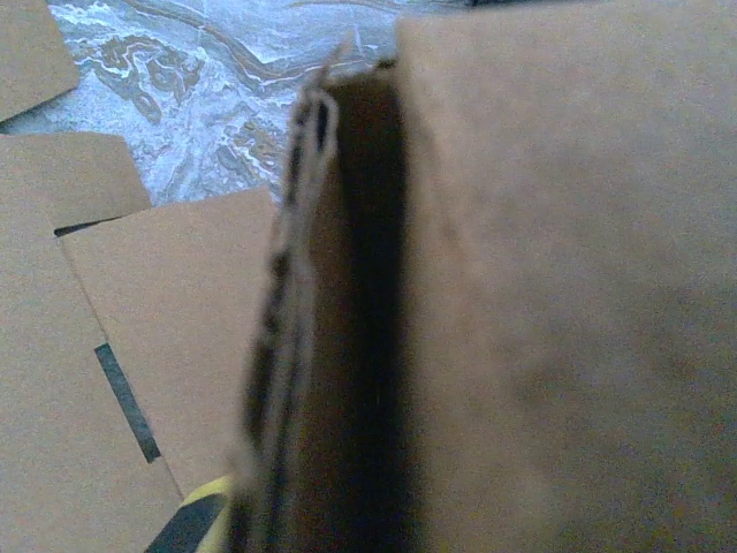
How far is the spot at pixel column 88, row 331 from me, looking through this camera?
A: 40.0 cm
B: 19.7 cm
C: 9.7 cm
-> B
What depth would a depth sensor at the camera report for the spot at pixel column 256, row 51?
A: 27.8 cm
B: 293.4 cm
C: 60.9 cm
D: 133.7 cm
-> A
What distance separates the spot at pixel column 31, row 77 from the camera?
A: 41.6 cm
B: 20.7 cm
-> B
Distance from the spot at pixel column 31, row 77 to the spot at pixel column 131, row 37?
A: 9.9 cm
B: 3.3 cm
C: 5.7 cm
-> C
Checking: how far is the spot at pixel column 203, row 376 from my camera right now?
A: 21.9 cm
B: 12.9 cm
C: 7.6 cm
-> A
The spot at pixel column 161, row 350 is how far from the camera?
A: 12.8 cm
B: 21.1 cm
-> B
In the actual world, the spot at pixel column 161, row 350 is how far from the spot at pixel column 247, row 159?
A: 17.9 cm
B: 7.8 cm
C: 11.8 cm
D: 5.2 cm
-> C
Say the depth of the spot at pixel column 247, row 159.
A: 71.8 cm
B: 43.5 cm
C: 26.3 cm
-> C
